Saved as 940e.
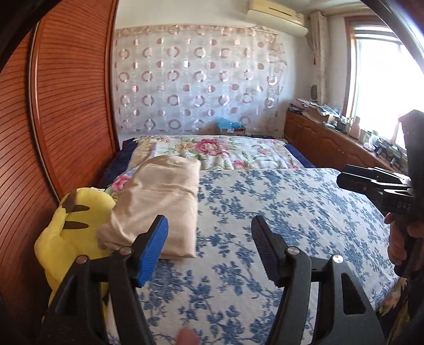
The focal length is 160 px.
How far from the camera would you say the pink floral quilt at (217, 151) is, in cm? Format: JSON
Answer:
{"value_cm": 117}
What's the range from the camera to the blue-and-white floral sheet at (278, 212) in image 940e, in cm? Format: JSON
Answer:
{"value_cm": 30}
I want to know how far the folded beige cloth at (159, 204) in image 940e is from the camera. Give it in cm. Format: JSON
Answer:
{"value_cm": 26}
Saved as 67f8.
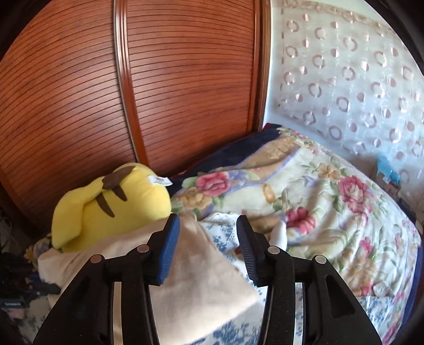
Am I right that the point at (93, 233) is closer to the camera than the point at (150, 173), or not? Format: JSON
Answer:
{"value": true}
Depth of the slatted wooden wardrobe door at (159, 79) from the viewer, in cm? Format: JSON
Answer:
{"value_cm": 50}
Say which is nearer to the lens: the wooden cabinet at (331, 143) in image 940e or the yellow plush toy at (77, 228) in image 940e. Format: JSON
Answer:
{"value": "yellow plush toy"}
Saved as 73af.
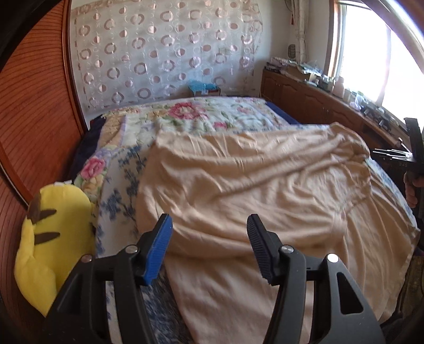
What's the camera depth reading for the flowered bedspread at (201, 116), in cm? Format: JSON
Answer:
{"value_cm": 98}
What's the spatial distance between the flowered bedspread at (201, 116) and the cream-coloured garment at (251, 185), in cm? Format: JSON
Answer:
{"value_cm": 87}
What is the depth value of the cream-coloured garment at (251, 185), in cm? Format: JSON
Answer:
{"value_cm": 22}
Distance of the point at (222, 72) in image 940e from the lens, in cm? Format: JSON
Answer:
{"value_cm": 171}
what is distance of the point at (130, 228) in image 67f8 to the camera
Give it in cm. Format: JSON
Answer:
{"value_cm": 36}
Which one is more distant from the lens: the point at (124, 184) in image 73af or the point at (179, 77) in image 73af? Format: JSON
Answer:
{"value": "point at (179, 77) in image 73af"}
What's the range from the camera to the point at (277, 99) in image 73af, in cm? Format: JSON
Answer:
{"value_cm": 178}
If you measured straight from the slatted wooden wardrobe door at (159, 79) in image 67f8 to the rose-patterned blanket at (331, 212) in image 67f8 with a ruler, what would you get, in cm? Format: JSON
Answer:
{"value_cm": 85}
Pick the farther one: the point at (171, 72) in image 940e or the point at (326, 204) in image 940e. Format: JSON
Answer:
{"value": "point at (171, 72) in image 940e"}
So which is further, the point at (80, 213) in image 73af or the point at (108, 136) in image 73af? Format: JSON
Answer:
{"value": "point at (108, 136) in image 73af"}
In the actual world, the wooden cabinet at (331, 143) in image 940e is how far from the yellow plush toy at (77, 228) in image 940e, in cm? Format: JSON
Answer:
{"value_cm": 196}
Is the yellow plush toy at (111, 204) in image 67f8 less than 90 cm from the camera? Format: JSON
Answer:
{"value": true}
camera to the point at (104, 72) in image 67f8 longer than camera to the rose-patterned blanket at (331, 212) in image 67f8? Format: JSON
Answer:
{"value": false}
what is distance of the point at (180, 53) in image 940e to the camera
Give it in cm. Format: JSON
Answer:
{"value_cm": 150}
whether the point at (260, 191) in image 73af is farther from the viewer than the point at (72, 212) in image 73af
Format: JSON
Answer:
{"value": false}
